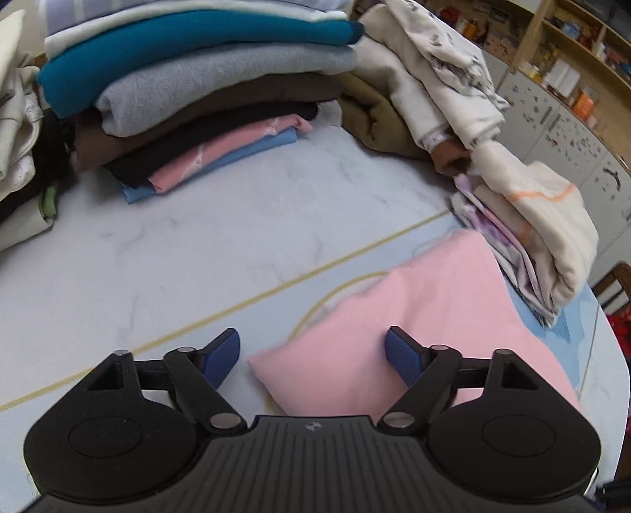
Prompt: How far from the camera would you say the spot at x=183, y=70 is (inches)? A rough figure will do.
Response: Roughly 6 inches.

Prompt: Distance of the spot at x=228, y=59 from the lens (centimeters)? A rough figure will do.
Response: Estimated at 17 centimeters.

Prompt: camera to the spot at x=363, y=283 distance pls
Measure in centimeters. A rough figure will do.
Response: It's 23 centimeters away.

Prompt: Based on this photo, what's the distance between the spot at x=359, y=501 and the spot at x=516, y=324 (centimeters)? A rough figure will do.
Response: Straight line: 21 centimeters.

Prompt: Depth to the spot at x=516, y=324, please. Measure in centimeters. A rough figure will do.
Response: Approximately 19 centimeters.

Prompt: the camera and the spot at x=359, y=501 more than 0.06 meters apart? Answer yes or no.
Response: no

